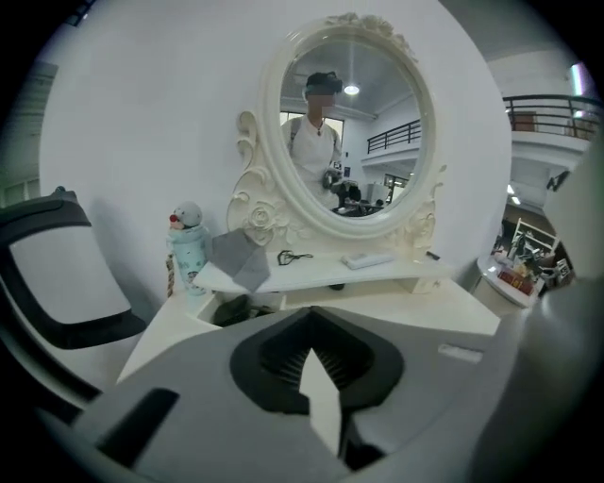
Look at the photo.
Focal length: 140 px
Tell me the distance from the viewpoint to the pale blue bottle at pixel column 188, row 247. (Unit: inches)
10.1 inches
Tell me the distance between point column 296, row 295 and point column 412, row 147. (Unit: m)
5.355 meters
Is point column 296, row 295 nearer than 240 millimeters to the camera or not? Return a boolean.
False
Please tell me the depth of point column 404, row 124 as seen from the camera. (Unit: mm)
3281 millimeters
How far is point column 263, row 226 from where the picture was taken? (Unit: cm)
31.7 centimeters
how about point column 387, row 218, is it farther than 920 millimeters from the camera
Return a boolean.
False
